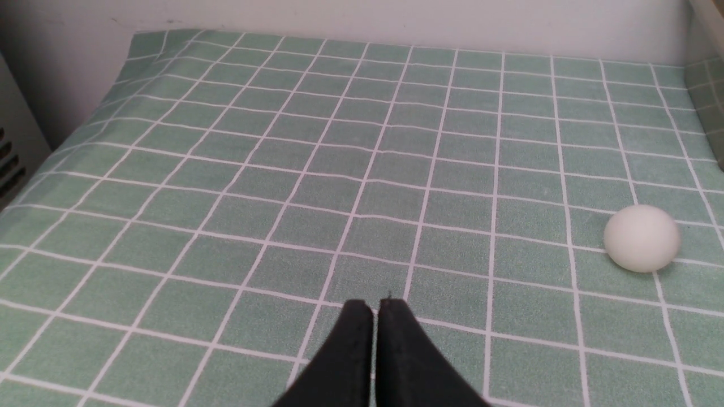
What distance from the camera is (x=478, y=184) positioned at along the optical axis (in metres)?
0.354

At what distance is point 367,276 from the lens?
0.963 feet

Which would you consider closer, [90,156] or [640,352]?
[640,352]

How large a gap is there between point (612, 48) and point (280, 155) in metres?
0.335

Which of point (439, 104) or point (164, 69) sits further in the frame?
point (164, 69)

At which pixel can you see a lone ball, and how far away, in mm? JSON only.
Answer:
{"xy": [642, 238], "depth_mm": 281}

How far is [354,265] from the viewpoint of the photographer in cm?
29.9

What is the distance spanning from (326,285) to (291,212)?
6.6 centimetres

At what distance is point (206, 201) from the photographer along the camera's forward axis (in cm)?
34.2

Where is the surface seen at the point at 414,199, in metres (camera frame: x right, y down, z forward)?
(0.034, -0.007, 0.343)

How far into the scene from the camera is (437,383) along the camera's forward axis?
8.0 centimetres

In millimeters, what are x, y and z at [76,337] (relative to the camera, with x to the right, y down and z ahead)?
(-148, 66, 264)

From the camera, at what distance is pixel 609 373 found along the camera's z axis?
0.816ft

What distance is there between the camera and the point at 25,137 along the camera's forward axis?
1.760 ft

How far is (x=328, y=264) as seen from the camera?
300 millimetres

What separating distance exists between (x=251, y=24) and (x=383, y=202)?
0.989 feet

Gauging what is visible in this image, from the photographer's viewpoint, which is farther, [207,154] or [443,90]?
[443,90]

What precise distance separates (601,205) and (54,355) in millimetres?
331
